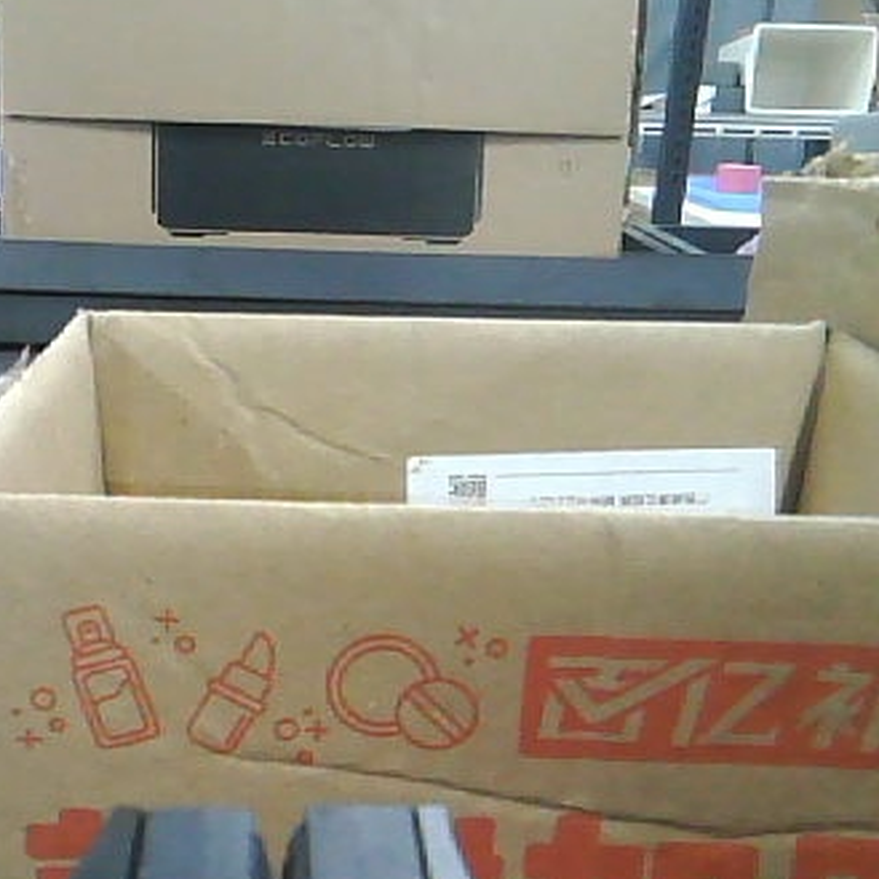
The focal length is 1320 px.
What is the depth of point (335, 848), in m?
0.092
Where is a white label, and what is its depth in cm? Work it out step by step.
Pixel: (591, 484)
Edge pixels: (407, 482), (778, 482)
Size in the image = 778 − 407 = 371 px
True size ≈ 10.1 cm
Depth = focal length × true size ÷ size in the image = 1320 × 10.1 ÷ 371 = 35.9 cm
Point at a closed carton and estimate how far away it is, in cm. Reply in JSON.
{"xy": [311, 84], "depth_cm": 97.7}
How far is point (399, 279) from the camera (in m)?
0.993
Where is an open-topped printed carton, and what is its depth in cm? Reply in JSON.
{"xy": [551, 741], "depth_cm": 23.3}
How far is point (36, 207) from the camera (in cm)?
103.2
